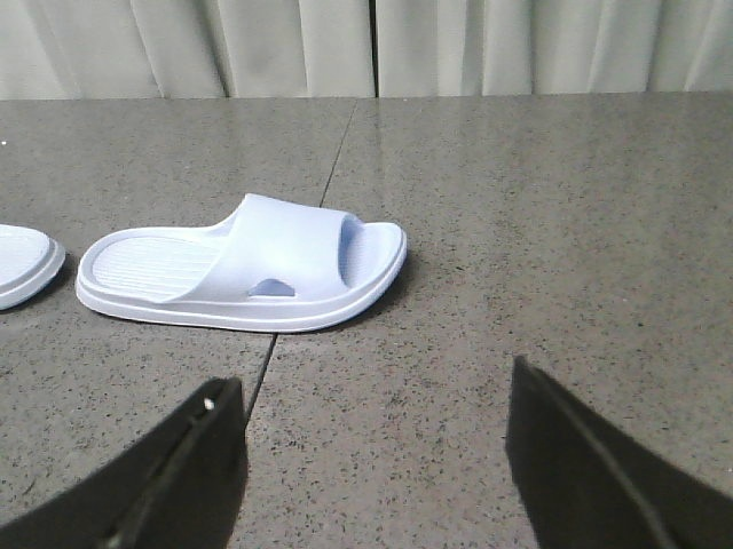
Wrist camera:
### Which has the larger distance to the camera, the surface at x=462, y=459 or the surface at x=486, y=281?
The surface at x=486, y=281.

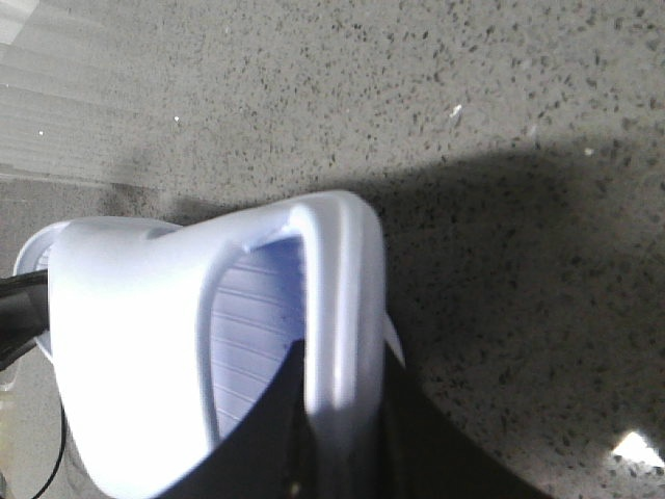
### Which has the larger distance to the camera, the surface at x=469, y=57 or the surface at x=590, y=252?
The surface at x=469, y=57.

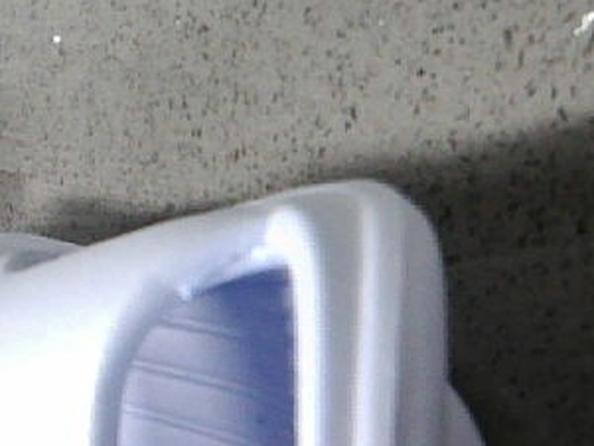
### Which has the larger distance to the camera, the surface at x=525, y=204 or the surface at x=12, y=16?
The surface at x=12, y=16.

